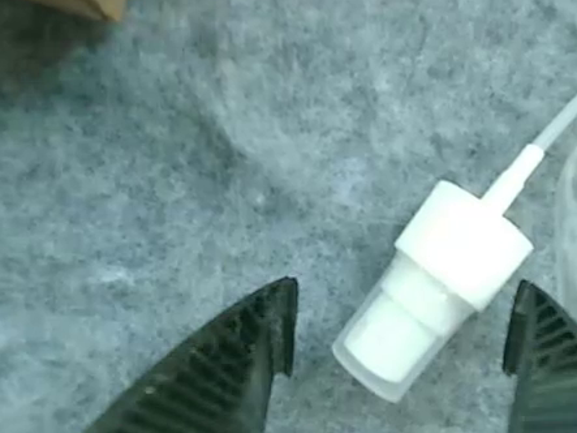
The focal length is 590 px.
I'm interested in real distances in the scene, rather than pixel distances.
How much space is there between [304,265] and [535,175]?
53 mm

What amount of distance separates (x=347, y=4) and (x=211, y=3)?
0.029 metres

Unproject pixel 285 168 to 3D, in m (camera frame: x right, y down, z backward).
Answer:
(-0.001, -0.010, -0.125)

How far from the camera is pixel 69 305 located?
0.126 m

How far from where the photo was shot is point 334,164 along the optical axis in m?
0.124

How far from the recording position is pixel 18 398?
12.6 centimetres

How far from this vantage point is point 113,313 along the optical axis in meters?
0.126

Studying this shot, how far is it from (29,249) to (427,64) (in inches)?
3.61

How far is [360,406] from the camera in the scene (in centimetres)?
12.3

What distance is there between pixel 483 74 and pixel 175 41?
0.219ft

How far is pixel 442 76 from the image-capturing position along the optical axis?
12.3 centimetres

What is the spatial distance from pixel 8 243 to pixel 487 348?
101 mm

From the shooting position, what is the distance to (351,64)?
0.409 ft

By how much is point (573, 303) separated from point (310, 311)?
5.6 centimetres

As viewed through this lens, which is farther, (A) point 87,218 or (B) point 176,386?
(A) point 87,218

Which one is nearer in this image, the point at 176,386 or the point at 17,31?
the point at 176,386

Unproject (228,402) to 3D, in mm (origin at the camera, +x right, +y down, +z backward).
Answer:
(-9, 28, -92)

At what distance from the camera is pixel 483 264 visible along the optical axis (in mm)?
105

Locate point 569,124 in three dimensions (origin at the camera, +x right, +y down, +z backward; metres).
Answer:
(0.061, -0.020, -0.121)

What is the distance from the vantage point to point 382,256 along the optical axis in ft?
0.403
